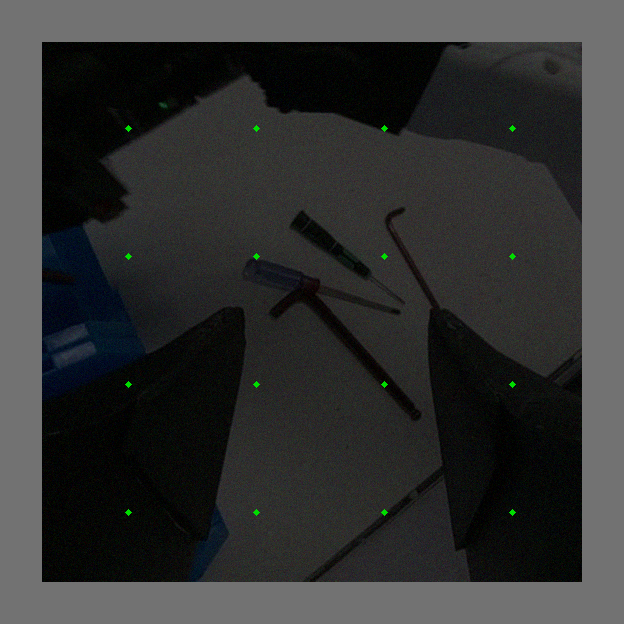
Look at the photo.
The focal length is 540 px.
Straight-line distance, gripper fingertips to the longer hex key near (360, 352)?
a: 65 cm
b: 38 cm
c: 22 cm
b

